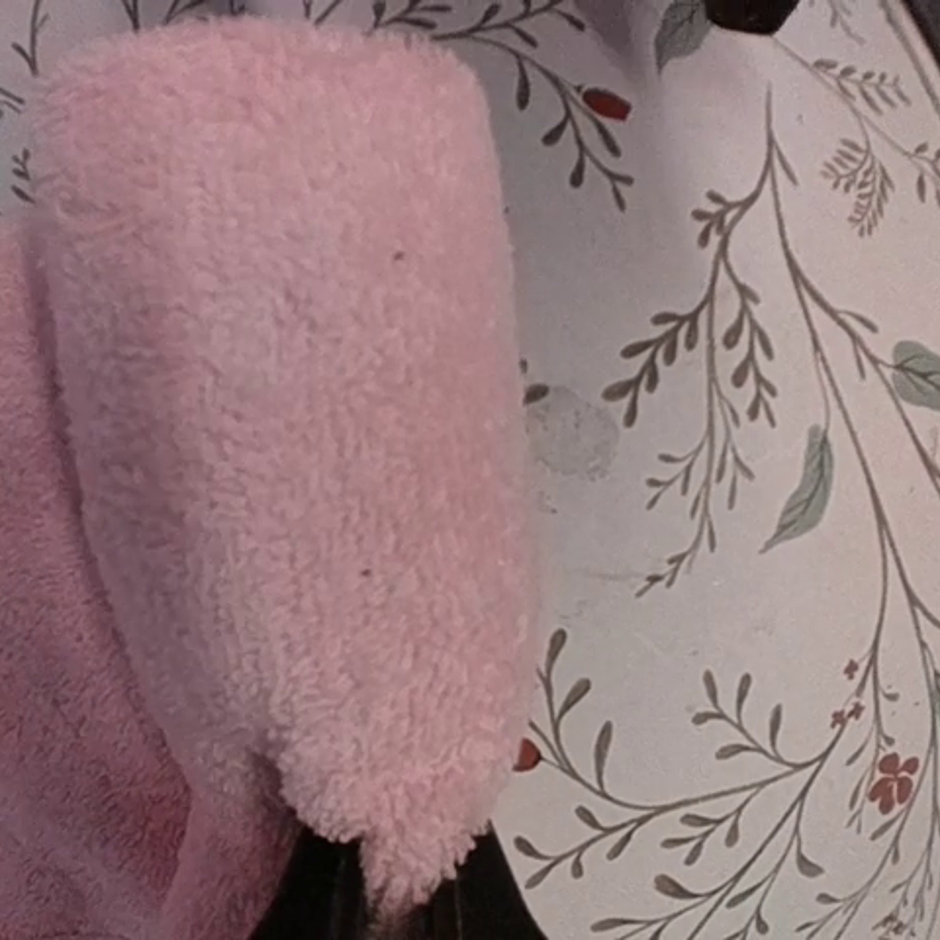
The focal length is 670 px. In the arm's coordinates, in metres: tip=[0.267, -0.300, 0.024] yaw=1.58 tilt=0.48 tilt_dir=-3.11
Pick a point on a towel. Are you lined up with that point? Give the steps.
Towel: at (273, 243)
Spot straight below the gripper: (397, 797)
Error right in the picture ≈ -0.012 m
Error up in the picture ≈ 0.071 m
Picture right, in the arm's axes = (cos(yaw), sin(yaw)) = (cos(1.58), sin(1.58)) = (-0.009, 1.000)
Picture up, in the arm's axes = (-sin(yaw), cos(yaw)) = (-1.000, -0.009)
Move = error right × picture right + error up × picture up = -0.012 × (-0.009, 1.000) + 0.071 × (-1.000, -0.009) = (-0.071, -0.013) m
New position = tip + move = (0.267, -0.300) + (-0.071, -0.013) = (0.196, -0.313) m
Length of the move = √((-0.071)² + (-0.013)²) = 0.072 m
Lined up (within 0.02 m)? 0.072 ≥ 0.02, so no
